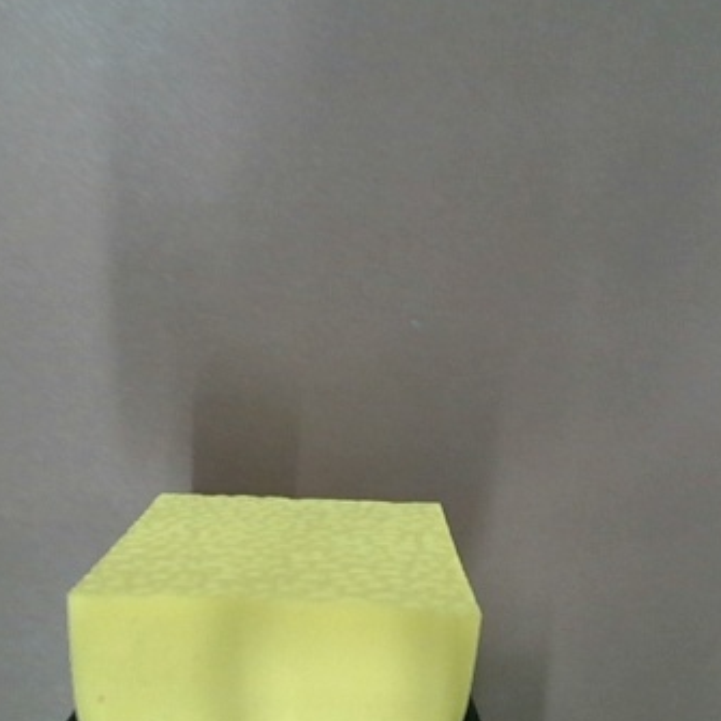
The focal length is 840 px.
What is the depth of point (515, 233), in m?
0.192
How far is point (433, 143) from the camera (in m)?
0.188
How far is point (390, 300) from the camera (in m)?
0.193
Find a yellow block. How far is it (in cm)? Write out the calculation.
Pixel: (272, 648)
Opposite edges: (76, 700), (465, 700)
Apparent size = 465 - 76 = 389 px
Actual size ~ 5.7 cm
Depth = focal length * actual size / apparent size = 840 * 5.7 / 389 = 12.3 cm
